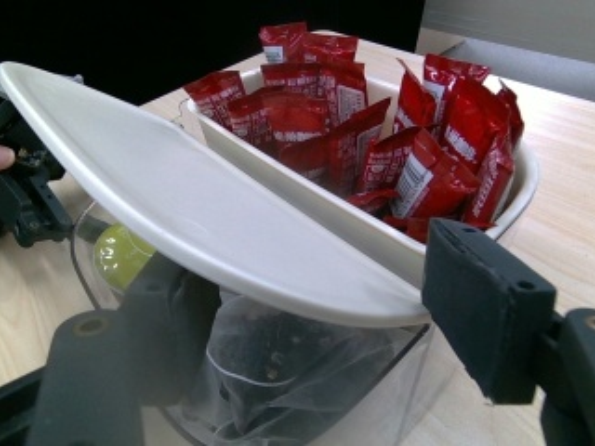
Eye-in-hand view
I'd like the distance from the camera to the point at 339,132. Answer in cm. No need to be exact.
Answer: About 16 cm.
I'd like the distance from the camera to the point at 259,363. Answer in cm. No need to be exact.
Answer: About 14 cm.
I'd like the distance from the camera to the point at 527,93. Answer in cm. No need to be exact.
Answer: About 45 cm.
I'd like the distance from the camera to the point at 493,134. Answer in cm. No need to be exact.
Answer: About 14 cm.
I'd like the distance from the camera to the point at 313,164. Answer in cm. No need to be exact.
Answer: About 17 cm.
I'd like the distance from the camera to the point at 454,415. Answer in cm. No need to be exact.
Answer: About 22 cm.
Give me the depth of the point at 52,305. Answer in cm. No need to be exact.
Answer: About 30 cm.
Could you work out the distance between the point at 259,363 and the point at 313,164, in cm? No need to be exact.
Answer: About 8 cm.
